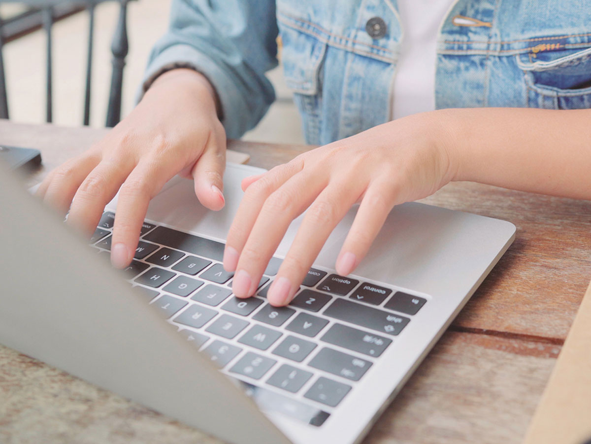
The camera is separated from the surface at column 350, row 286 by 0.423 m.
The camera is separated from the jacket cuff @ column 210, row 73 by 0.688 m.
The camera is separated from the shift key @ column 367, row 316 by 0.396 m.
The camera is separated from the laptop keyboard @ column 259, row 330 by 0.388 m.
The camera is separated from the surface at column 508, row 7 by 0.641 m.
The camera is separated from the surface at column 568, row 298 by 0.429 m.
